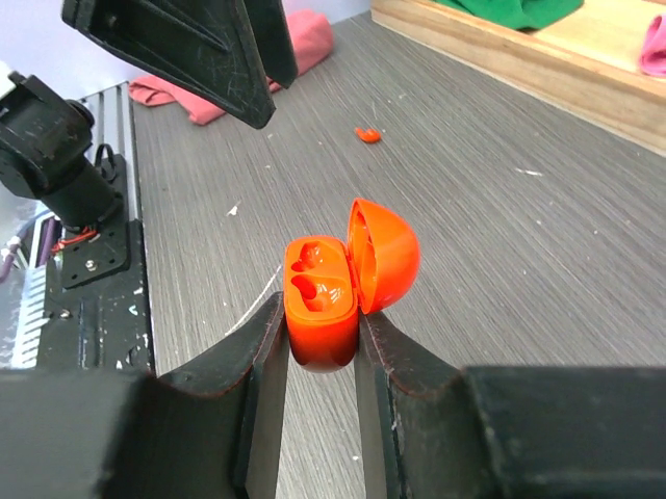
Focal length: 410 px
<question>Tell me the distance from the viewpoint to the spot at pixel (x=608, y=99).
A) 0.171m
B) 0.371m</question>
<answer>B)</answer>
<question>Depth of the spot at pixel (x=664, y=252) from the viewer?
A) 0.305m
B) 0.171m
C) 0.053m
D) 0.095m</question>
<answer>A)</answer>
<question>Could you work out the distance between the spot at pixel (x=466, y=20) and the spot at pixel (x=616, y=280)?
A) 0.692m
B) 0.338m</question>
<answer>B)</answer>
<question>Quick one: the spot at pixel (x=382, y=113) nearer the lens than the spot at pixel (x=616, y=280)?
A) Yes
B) No</question>
<answer>B)</answer>
